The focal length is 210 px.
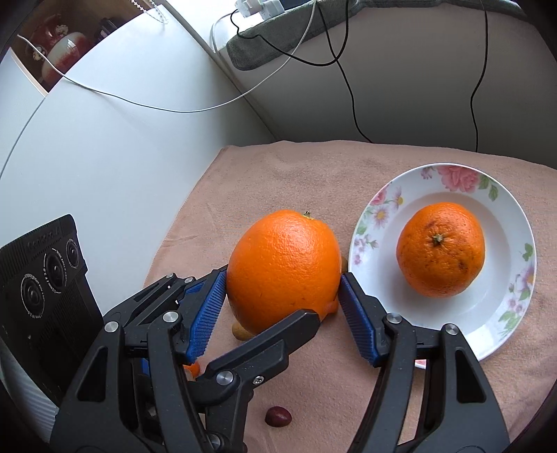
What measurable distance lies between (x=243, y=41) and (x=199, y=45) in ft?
0.40

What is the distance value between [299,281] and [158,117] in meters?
0.41

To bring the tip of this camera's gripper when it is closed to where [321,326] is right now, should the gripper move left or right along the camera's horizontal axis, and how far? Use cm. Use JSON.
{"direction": "right", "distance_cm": 3.8}

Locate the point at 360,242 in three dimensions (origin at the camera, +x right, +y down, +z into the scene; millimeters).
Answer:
(69, 20, 175)

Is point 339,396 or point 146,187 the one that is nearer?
point 339,396

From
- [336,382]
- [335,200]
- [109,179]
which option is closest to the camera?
[336,382]

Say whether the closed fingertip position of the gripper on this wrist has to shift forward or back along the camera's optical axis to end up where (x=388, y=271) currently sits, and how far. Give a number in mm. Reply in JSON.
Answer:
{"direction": "forward", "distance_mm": 35}

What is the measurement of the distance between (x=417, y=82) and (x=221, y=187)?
0.40 metres

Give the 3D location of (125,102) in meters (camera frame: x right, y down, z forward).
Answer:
(-0.279, -0.211, 0.267)

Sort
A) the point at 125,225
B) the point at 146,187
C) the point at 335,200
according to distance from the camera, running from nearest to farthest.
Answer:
1. the point at 335,200
2. the point at 125,225
3. the point at 146,187

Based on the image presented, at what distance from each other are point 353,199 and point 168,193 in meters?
0.34

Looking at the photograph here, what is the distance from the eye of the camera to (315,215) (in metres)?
0.25

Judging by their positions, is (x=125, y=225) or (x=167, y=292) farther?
(x=125, y=225)

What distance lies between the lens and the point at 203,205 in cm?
38.7

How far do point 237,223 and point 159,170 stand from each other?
0.20 meters

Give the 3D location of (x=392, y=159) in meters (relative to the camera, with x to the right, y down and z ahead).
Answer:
(0.136, -0.073, 0.228)

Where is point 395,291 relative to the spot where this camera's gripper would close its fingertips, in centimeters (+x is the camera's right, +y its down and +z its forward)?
(9.6, 2.4, 2.6)

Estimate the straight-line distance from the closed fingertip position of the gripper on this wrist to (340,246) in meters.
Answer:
0.10

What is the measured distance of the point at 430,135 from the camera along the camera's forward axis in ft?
1.02

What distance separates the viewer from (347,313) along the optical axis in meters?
0.10

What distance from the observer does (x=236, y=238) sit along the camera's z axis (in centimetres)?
29.7

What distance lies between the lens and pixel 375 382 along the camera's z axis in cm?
12.7

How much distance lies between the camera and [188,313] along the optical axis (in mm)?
78

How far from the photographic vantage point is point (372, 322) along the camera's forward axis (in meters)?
0.07

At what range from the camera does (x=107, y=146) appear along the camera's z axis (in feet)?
0.87

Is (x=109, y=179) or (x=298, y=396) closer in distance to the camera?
(x=298, y=396)

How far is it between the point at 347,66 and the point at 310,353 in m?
0.41
